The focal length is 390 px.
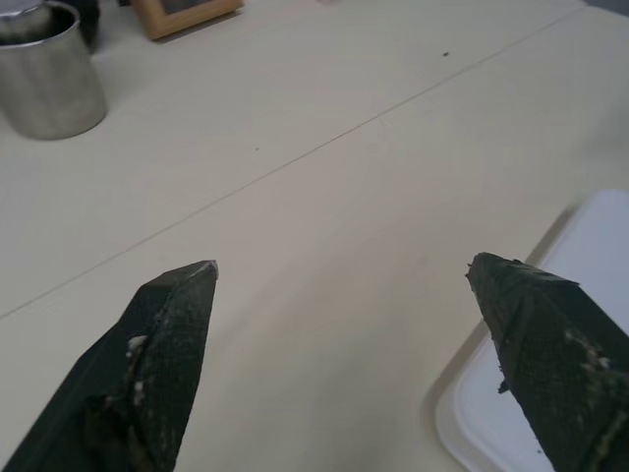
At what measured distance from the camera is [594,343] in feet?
0.200

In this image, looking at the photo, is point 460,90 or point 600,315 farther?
point 460,90

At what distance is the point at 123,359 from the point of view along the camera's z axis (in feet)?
0.198

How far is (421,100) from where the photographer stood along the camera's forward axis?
0.353 metres

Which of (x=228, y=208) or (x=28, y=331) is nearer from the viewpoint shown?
(x=28, y=331)

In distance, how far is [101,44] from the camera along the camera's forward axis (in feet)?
1.319

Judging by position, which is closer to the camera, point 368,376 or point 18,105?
point 368,376

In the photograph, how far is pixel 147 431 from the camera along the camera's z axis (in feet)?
0.202

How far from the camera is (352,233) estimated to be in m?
0.249

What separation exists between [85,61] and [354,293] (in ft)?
0.862

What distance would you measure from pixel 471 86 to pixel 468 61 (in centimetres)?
5.3

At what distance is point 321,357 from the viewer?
0.636 ft

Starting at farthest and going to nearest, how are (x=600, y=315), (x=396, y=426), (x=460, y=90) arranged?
(x=460, y=90), (x=396, y=426), (x=600, y=315)

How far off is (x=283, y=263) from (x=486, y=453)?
0.140m

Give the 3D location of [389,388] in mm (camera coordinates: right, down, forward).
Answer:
(36, 72, 185)

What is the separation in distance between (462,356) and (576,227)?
0.128m

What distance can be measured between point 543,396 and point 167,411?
0.226 ft

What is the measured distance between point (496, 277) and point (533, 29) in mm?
507

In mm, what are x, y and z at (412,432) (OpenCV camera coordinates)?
(44, 87, 173)

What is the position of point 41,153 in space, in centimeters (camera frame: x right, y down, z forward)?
(-20.8, -6.4, 29.2)

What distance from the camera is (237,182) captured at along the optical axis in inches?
10.94

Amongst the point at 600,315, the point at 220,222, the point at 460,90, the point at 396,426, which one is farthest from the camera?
the point at 460,90

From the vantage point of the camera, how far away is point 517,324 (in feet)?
0.262
